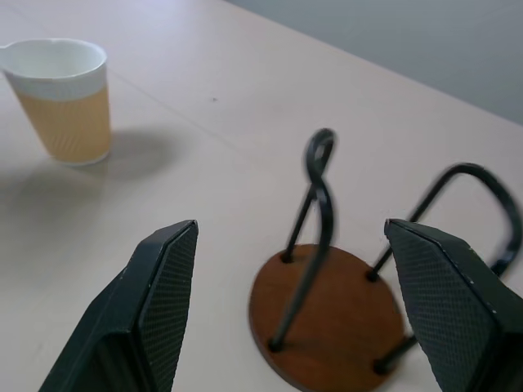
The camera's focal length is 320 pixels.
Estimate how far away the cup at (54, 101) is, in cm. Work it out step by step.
Real span ~ 10.2 cm
Edges: (51, 38), (58, 160)
Span in the image = sqrt((58 - 51)**2 + (160 - 38)**2) = 122 px
Distance = focal length * real span / span in the image = 320 * 10.2 / 122 = 26.8 cm
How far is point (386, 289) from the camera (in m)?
0.238
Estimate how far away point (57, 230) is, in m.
0.237
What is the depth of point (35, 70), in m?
0.255
